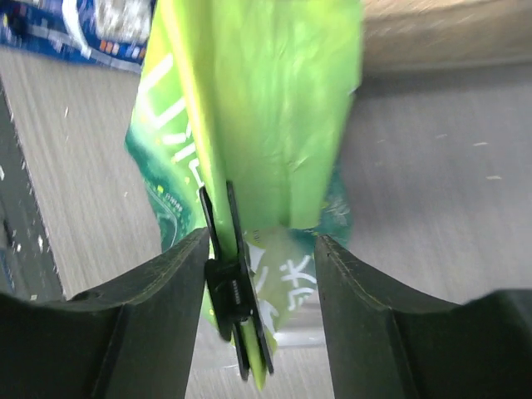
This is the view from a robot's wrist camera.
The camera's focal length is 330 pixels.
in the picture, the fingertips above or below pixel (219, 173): Below
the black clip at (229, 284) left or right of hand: Left
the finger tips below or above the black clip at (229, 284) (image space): Above
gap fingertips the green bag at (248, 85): 7.7 centimetres
